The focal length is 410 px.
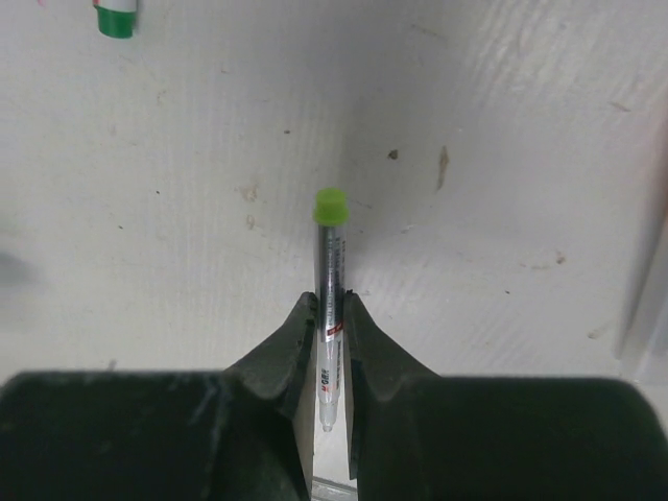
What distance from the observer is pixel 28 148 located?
0.497 ft

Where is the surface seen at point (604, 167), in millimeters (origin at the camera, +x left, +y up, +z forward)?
(-83, 26, 124)

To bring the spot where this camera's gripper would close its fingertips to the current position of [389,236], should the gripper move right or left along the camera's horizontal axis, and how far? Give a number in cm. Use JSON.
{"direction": "right", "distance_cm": 2.1}

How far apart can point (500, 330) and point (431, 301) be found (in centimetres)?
3.3

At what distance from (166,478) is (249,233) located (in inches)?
5.28

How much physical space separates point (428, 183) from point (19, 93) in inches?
5.65

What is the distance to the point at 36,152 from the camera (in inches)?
5.98

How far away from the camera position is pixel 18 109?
0.466ft

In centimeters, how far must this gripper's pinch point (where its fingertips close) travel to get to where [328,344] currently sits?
1.7

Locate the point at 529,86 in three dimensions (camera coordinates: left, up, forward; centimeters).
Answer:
(-5.5, 4.7, 11.3)

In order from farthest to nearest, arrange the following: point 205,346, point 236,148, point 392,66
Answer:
point 205,346, point 236,148, point 392,66

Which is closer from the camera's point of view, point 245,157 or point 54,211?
point 245,157

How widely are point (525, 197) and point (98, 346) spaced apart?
0.22m

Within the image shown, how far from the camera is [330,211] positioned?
0.12m

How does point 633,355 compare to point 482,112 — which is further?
point 633,355

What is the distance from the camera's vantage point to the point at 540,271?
150mm

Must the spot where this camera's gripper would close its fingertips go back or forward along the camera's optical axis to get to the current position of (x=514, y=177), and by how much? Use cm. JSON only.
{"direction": "back", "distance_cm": 1.9}

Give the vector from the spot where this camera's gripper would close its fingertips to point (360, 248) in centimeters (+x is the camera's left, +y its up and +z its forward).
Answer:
(-1.1, 1.9, 0.6)

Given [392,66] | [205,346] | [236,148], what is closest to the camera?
[392,66]

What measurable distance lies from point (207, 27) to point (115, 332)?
162 millimetres

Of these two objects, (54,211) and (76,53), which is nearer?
(76,53)

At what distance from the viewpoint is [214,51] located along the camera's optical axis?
4.75 inches

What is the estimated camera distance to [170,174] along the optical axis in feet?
0.49

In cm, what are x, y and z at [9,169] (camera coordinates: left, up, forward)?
(12.8, 3.3, 15.8)

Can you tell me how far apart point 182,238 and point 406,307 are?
0.10 m

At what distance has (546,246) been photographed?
0.469 ft

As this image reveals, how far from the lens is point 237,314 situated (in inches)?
7.42
